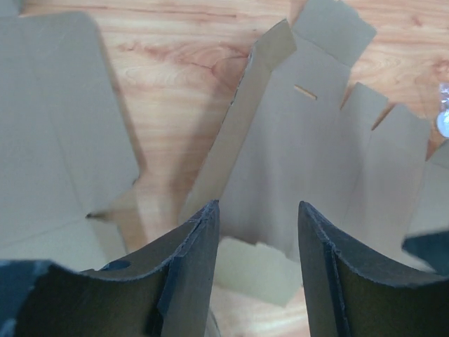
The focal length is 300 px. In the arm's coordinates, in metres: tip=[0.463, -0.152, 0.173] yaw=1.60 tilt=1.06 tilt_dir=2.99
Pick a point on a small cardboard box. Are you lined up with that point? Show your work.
Small cardboard box: pixel (299, 150)
Where the gripper would land if lowered vertically: (210, 210)
Error right in the picture ≈ 0.095 m
Error up in the picture ≈ 0.065 m
Picture right, in the arm's axes = (cos(yaw), sin(yaw)) = (cos(1.60), sin(1.60)) = (-0.029, 1.000)
Picture up, in the arm's axes = (-sin(yaw), cos(yaw)) = (-1.000, -0.029)
Move = error right × picture right + error up × picture up = 0.095 × (-0.029, 1.000) + 0.065 × (-1.000, -0.029) = (-0.068, 0.093) m
Target = tip + move = (0.463, -0.152) + (-0.068, 0.093) = (0.395, -0.059) m
Length of the move = √((-0.068)² + 0.093²) = 0.115 m
Lined up (within 0.02 m)? 0.115 ≥ 0.02, so no
